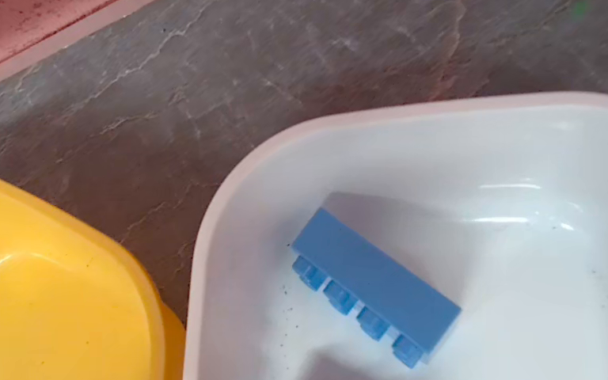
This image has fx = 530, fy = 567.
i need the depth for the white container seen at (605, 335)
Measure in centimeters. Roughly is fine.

21 cm

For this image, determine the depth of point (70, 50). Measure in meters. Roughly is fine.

0.32 m

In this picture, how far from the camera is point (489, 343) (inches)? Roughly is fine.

8 in

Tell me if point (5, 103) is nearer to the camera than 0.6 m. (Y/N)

Y

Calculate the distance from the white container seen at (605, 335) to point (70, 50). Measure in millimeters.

303 mm

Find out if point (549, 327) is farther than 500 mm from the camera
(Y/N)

N

